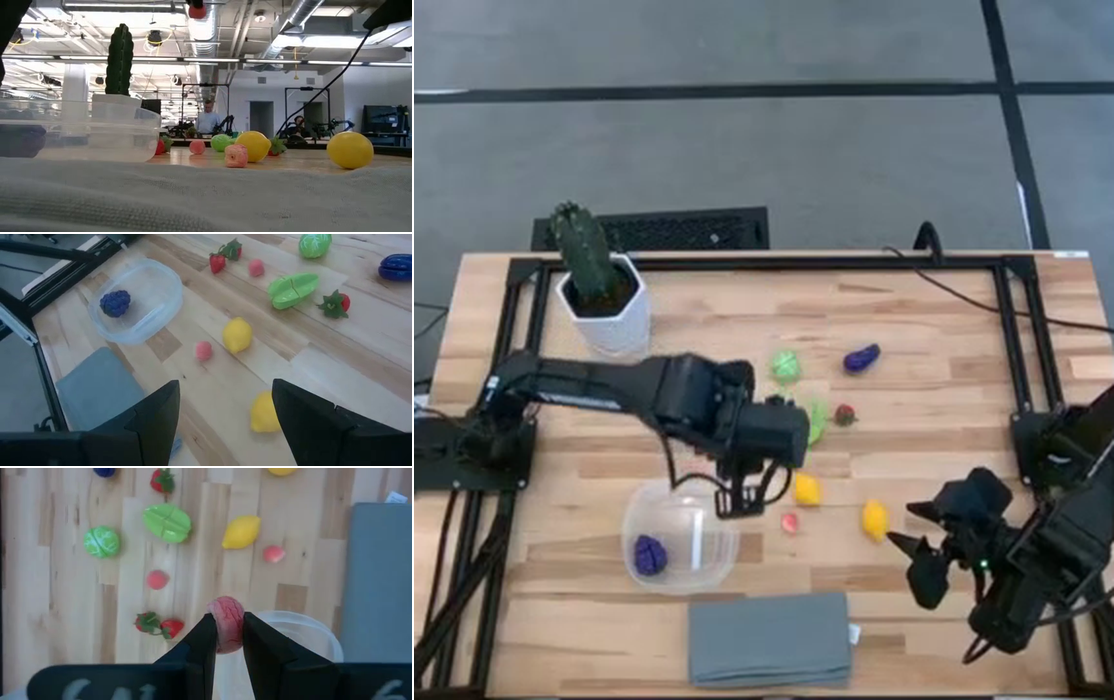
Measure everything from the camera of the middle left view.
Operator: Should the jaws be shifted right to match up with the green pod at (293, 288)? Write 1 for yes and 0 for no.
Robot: 1
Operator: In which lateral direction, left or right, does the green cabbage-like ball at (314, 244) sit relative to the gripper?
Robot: right
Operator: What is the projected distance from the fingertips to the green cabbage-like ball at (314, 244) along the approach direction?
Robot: ~27.9 cm
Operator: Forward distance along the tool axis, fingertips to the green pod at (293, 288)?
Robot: ~22.2 cm
